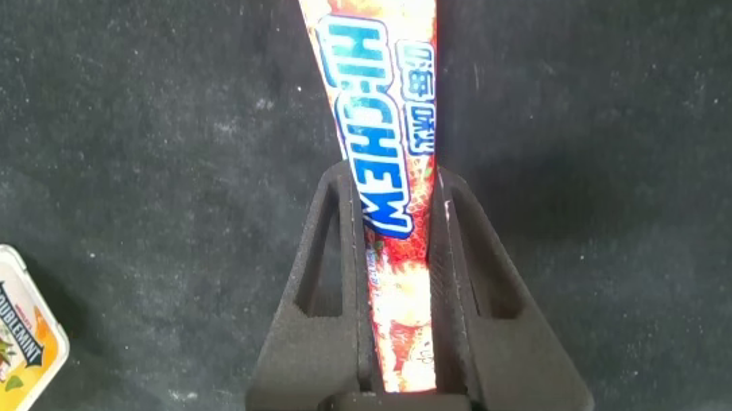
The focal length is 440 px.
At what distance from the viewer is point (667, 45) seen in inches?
4.40

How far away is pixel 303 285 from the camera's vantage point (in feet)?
0.285

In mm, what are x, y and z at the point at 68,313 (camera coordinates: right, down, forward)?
(-90, 32, 130)

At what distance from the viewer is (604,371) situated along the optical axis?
15.5 cm

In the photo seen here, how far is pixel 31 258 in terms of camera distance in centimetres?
12.1

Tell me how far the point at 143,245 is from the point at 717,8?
16.3 cm

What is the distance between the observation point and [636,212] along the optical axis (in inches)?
5.13

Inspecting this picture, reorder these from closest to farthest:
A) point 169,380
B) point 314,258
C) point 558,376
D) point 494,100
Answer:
point 558,376, point 314,258, point 494,100, point 169,380

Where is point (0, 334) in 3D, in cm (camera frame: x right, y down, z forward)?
(-9.5, 3.4, 11.1)

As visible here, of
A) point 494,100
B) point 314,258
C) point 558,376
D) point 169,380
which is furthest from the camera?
point 169,380

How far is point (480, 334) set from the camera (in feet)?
0.253

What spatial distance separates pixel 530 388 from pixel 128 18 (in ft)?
0.367

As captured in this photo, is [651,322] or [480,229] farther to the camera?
[651,322]

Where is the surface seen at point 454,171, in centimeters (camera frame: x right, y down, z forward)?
(2.4, -0.9, 12.0)

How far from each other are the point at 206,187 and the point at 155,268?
0.031m

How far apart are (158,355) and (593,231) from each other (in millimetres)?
140

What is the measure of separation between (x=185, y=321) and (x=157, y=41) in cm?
8.1

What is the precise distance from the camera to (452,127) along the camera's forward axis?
11.5 centimetres

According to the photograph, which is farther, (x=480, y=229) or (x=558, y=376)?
(x=480, y=229)

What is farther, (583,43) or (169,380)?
(169,380)

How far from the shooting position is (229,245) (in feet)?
0.408

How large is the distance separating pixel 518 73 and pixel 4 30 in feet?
0.402

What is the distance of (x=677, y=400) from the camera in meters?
0.165
